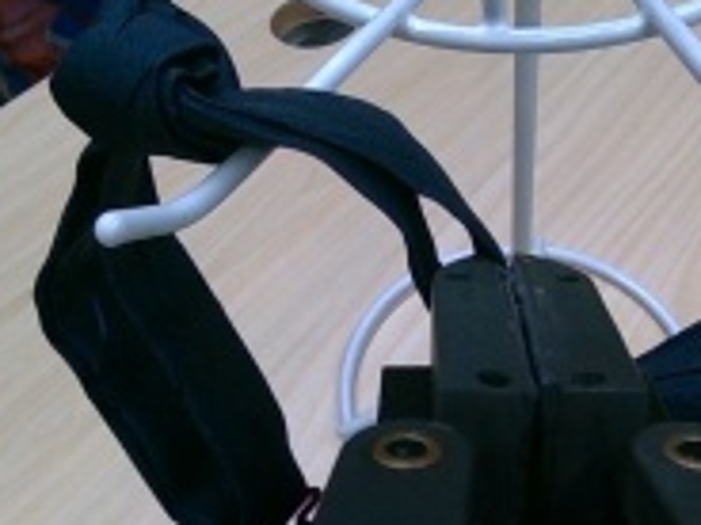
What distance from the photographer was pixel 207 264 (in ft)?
1.214

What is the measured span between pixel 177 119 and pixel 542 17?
0.390m

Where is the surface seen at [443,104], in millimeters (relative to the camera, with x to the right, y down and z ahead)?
(48, -78, 417)

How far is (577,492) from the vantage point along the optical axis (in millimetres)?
82

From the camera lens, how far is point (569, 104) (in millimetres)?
407

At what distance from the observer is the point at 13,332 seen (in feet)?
1.183

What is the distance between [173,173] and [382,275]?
0.392ft

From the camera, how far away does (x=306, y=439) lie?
1.017 feet

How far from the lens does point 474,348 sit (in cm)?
9.3

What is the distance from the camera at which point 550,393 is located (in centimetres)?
8.4

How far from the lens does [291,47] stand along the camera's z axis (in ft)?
1.513

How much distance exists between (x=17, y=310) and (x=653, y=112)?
0.999 ft

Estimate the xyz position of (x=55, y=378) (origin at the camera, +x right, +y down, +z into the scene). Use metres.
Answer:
(-0.116, 0.047, 0.343)

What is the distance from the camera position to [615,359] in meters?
0.089

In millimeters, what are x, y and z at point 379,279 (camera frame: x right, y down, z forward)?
(13, 8, 353)
